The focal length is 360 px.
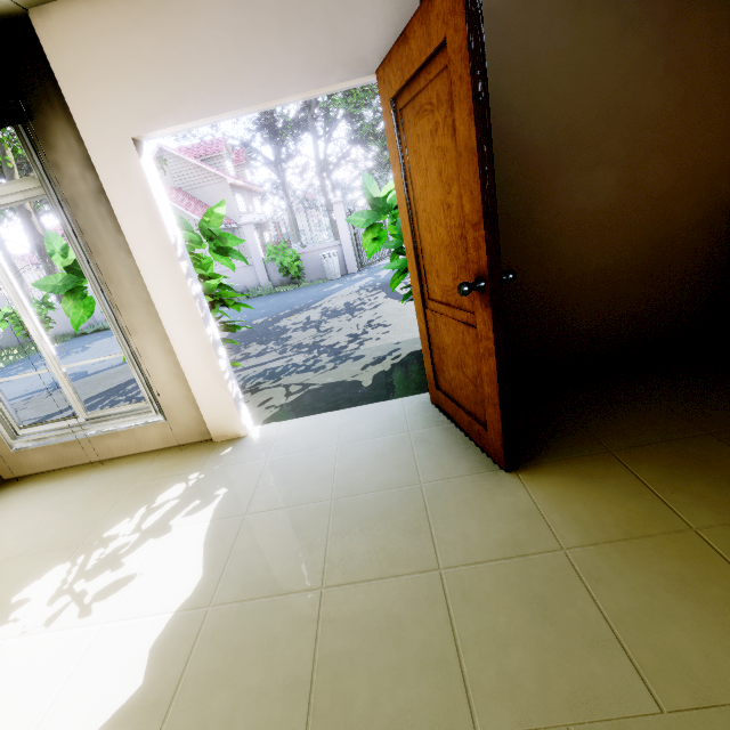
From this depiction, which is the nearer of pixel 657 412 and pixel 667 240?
pixel 657 412

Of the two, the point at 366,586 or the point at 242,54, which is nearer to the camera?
the point at 366,586

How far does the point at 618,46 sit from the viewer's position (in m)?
2.05

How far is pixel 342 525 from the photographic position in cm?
183

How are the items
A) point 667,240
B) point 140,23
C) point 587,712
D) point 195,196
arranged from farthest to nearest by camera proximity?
point 195,196, point 667,240, point 140,23, point 587,712

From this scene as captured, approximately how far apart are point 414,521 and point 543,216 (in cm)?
205

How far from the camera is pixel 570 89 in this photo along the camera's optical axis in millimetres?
2125

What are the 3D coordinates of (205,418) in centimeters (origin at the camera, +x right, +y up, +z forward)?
(-125, -42, 286)

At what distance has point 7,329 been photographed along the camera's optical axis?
13797 millimetres

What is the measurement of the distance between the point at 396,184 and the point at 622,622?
228cm

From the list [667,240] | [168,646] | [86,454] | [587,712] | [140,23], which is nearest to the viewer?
[587,712]

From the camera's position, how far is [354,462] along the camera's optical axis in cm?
229

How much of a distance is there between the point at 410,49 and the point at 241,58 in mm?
1018

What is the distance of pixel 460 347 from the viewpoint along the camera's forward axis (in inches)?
81.0

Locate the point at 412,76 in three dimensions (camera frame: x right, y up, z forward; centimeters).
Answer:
(22, 134, 170)

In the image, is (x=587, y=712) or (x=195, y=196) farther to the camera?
(x=195, y=196)

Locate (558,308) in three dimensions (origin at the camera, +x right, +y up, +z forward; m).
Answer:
(1.38, 0.40, 2.60)

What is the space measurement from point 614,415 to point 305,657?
2044 millimetres

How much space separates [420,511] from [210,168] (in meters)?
31.6

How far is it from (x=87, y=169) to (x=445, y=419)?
2783mm

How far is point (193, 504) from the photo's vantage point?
88.5 inches

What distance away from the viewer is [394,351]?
14.9 feet

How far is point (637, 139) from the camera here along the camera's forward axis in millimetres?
2221
